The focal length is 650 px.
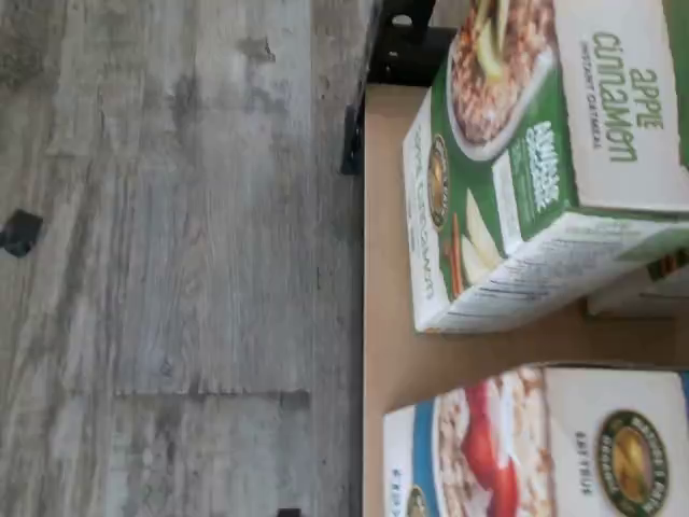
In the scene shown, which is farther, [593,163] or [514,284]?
[514,284]

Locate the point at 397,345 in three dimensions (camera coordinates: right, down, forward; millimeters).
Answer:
(27, 45, 390)

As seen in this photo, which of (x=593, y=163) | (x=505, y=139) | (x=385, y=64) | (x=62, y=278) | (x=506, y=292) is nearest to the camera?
(x=593, y=163)

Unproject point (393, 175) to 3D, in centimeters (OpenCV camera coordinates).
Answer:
(2.6, -6.2, 42.3)

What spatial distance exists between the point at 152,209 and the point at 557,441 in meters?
0.38

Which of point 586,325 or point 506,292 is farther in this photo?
point 586,325

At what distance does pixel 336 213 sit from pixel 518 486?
328 mm

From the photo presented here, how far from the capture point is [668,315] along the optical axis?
40.5cm

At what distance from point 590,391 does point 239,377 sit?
30.7cm

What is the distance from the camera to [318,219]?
0.49 meters

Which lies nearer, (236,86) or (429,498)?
(429,498)

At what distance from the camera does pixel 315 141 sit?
1.684 feet

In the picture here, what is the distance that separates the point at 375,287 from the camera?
400 mm

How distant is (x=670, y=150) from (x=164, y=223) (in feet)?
1.18

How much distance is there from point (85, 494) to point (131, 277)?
0.15m

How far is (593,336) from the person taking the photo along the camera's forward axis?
1.324 ft

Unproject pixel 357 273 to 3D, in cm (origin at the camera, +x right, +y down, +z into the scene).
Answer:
(0.3, 0.2, 48.2)

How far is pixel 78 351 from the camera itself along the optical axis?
445mm

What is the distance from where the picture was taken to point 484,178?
26.6cm

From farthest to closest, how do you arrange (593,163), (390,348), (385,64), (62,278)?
(62,278) > (385,64) > (390,348) > (593,163)

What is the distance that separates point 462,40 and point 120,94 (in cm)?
31.4

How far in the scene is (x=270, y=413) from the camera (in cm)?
44.6

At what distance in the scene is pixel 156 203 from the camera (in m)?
0.48
